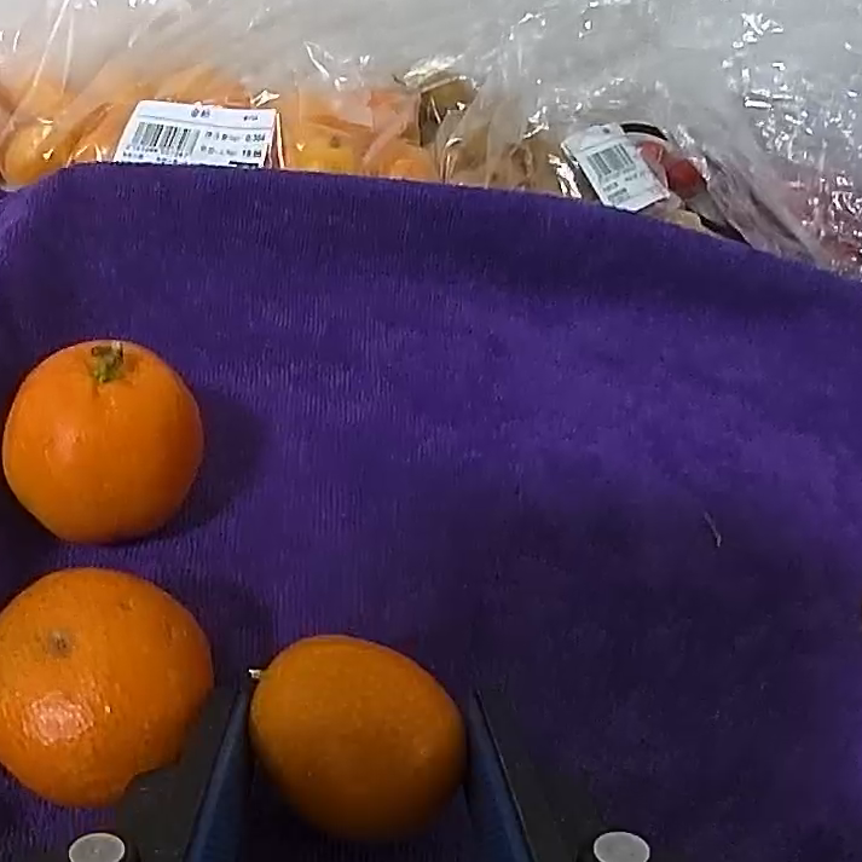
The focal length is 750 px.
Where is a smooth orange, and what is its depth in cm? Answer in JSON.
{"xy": [102, 427], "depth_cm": 13.5}
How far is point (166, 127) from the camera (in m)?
0.233
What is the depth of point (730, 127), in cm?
24.9
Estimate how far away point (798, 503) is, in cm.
19.2
